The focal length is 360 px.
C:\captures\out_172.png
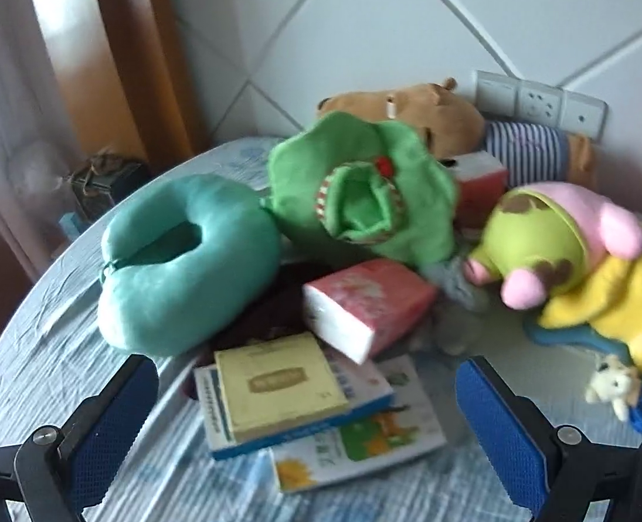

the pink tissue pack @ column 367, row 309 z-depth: 0.317 meters
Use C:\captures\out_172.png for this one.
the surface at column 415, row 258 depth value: 0.394 meters
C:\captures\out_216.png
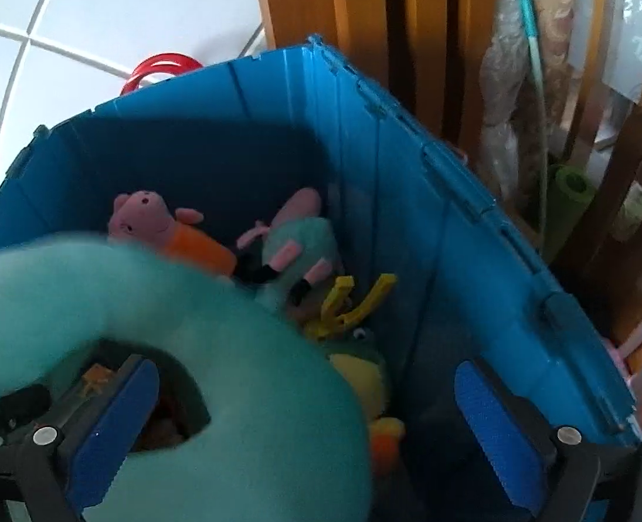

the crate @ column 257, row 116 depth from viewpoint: 0.458 meters
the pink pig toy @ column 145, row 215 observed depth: 0.404 meters
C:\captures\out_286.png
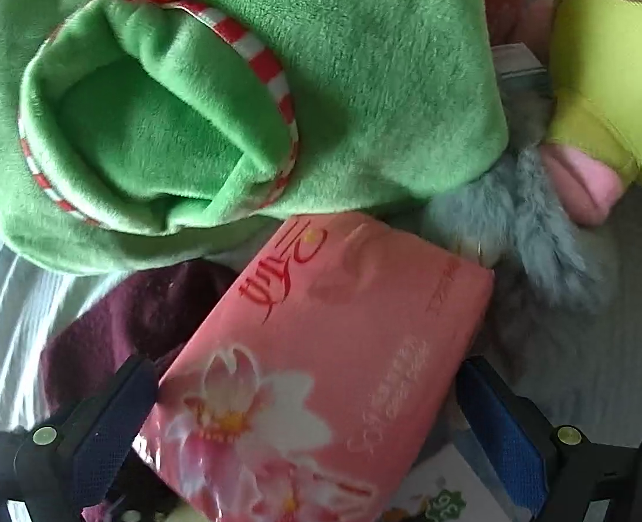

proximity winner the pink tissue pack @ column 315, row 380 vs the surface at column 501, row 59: the pink tissue pack @ column 315, row 380
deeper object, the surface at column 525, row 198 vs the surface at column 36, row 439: the surface at column 525, row 198
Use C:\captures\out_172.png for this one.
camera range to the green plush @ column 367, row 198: 0.376 meters
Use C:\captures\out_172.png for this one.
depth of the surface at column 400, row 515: 0.257 meters
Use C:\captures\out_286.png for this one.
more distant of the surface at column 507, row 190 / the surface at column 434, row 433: the surface at column 434, row 433
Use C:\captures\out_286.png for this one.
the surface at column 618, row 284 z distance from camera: 0.100 meters
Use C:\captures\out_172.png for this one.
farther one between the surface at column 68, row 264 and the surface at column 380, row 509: the surface at column 68, row 264
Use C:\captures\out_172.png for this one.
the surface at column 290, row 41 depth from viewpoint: 0.621 meters
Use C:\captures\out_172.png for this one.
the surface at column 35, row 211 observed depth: 1.055 meters
